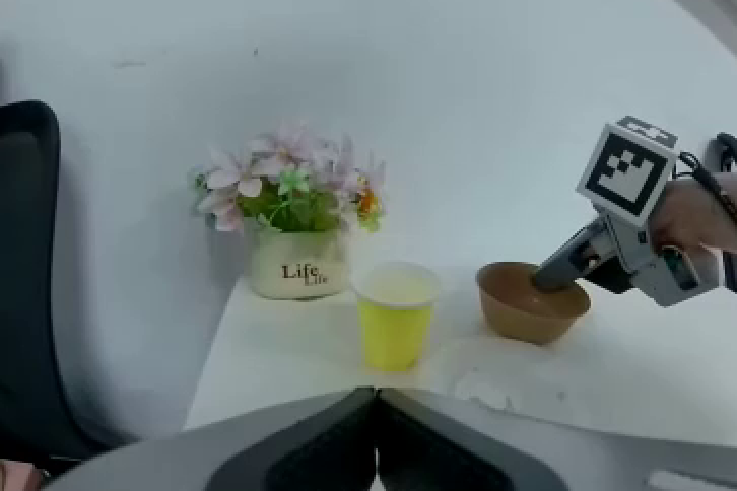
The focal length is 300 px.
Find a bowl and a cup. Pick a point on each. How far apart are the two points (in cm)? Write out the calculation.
Bowl: at (530, 303), depth: about 31.8 cm
Cup: at (396, 317), depth: about 22.2 cm
Offset across the image: about 15.9 cm
Depth offset = 31.8 - 22.2 = 9.6 cm
Distance = sqrt(offset across the image^2 + depth offset^2) = sqrt(15.9^2 + 9.6^2) = 18.6 cm
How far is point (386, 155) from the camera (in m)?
0.424
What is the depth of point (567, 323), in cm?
26.0
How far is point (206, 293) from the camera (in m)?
0.438
